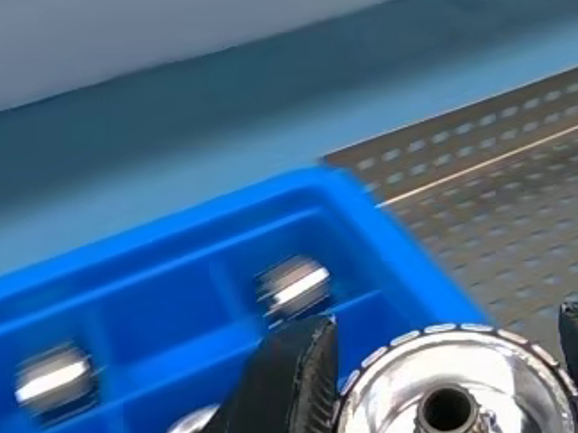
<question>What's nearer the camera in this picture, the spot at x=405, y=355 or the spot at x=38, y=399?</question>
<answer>the spot at x=405, y=355</answer>
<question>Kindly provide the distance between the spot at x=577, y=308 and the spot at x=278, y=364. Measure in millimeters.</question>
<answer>roughly 40 mm</answer>
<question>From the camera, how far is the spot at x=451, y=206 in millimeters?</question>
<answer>roughly 396 mm</answer>
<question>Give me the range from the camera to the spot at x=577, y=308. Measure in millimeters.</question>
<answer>roughly 89 mm</answer>
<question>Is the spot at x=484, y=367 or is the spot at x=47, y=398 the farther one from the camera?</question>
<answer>the spot at x=47, y=398</answer>
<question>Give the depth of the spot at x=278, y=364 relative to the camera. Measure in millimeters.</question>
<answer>roughly 82 mm</answer>
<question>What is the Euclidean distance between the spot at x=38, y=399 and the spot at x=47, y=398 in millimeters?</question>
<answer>roughly 3 mm</answer>
